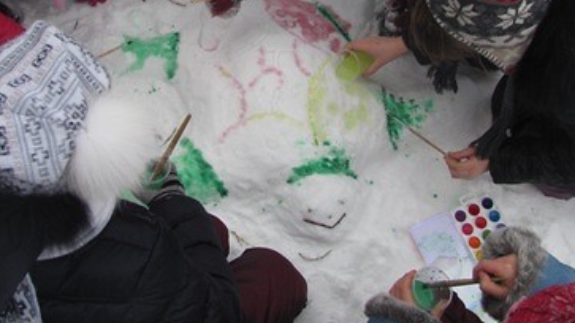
est. length of the white fur pompom at (111, 148): 0.15 m
point-to-point distance the white fur pompom at (111, 148)–the grey patterned knit hat at (30, 110): 0.12 m
the grey patterned knit hat at (30, 110) camera depth: 1.35 m
the white fur pompom at (111, 148) range from camera: 1.39 m
